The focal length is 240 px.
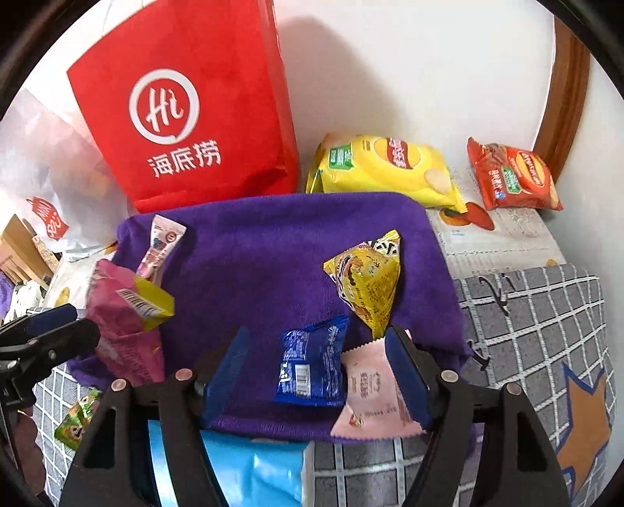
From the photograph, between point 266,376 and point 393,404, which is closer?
point 393,404

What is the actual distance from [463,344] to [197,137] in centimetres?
28.1

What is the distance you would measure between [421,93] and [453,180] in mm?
140

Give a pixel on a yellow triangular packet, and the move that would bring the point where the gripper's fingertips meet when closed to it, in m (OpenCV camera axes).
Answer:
[367, 284], offset (0.029, -0.025, 0.015)

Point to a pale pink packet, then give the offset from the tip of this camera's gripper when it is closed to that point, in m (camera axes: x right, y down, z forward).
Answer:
[371,394], offset (0.030, 0.038, -0.007)

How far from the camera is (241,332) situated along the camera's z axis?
10.2 centimetres

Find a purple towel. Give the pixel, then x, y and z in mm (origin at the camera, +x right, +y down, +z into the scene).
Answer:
[273, 253], at (-43, -12, 232)

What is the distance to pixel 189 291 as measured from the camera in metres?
0.213

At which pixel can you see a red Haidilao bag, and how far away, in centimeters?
(195, 116), 17.1 centimeters

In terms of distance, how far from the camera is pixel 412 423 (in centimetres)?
10.2

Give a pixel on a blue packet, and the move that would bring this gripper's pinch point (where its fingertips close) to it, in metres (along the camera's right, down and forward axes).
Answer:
(312,363), offset (-0.004, 0.028, 0.020)

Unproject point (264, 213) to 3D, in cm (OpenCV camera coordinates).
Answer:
(-5.4, -5.2, 23.8)

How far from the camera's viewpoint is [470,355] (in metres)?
0.127

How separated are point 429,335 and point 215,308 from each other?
176 mm

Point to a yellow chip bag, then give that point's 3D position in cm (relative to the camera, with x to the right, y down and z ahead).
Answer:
(390,167), at (8.3, -11.2, 25.0)

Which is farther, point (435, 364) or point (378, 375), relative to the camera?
point (378, 375)

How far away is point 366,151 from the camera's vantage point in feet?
0.846

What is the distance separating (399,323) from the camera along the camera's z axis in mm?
163

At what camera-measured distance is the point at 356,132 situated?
30.5 centimetres

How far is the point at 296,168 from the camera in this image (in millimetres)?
253

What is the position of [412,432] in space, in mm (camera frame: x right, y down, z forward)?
(51, 90, 99)

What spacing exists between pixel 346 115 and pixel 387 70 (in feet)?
0.302

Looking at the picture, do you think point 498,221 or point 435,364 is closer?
point 435,364
